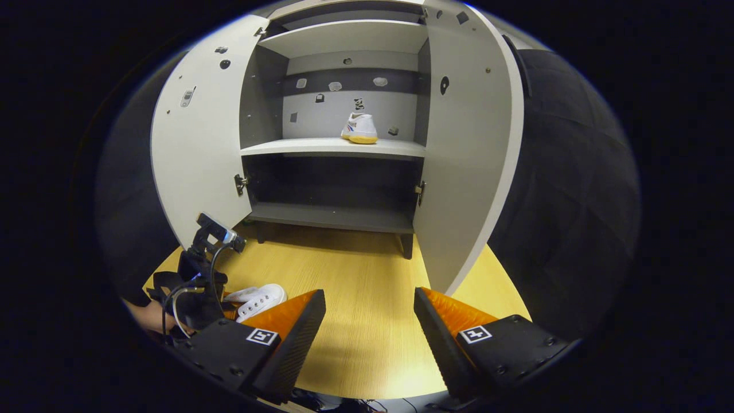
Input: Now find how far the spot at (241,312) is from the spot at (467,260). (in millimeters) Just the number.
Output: 383
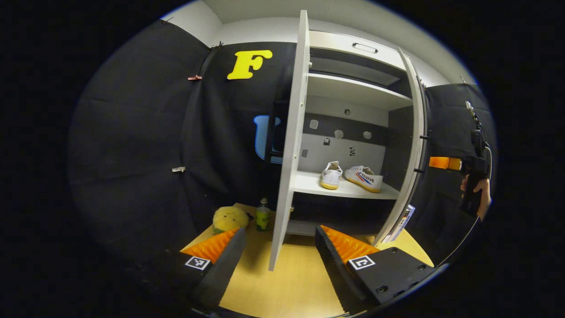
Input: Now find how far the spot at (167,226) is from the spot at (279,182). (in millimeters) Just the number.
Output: 851
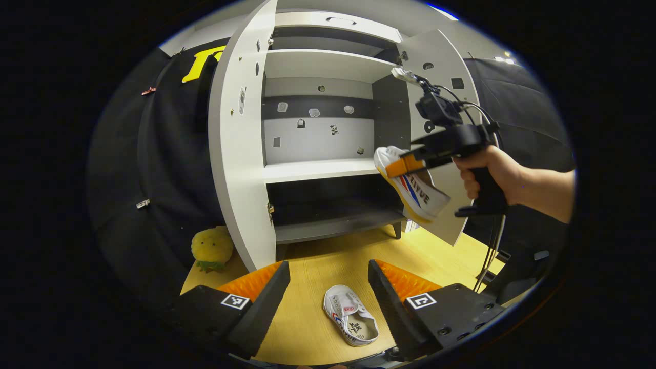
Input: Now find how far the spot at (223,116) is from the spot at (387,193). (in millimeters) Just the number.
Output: 645
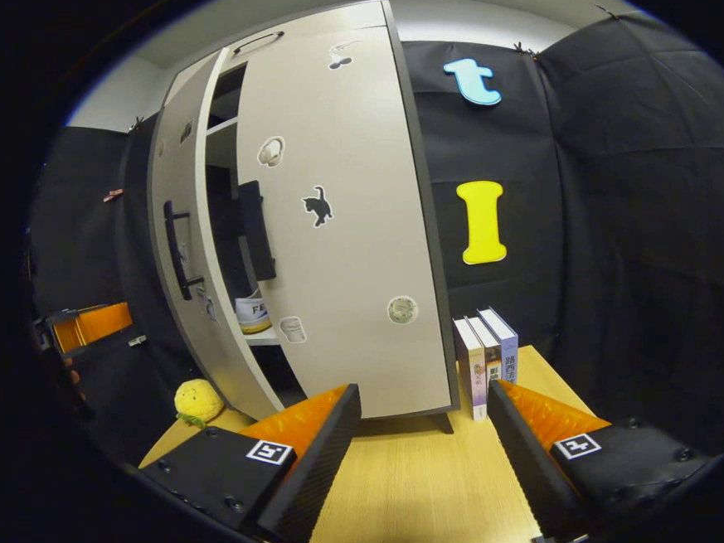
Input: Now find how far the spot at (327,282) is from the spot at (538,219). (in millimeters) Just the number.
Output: 757
